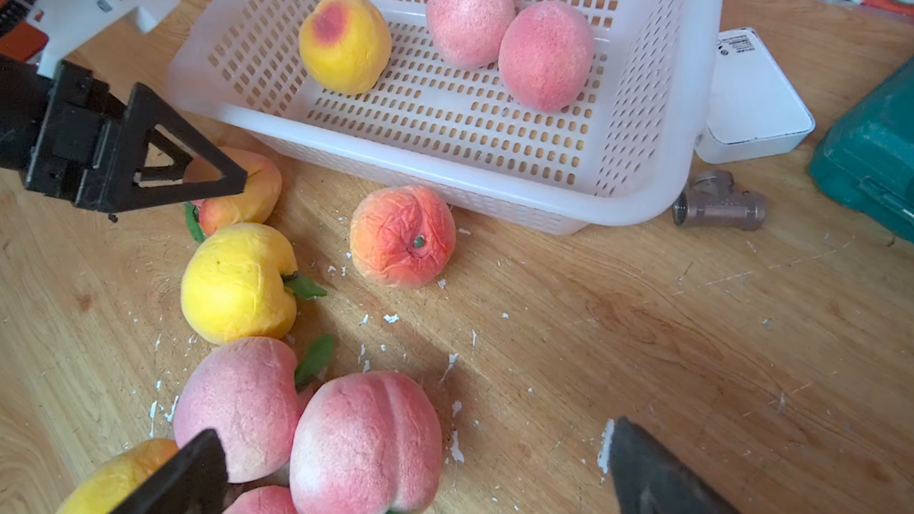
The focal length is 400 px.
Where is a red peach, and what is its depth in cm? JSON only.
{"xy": [369, 440], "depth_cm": 19.3}
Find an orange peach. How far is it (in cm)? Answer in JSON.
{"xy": [401, 231], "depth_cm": 25.2}
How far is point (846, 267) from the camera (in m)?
0.26
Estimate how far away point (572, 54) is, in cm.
29.4
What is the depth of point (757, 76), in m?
0.31
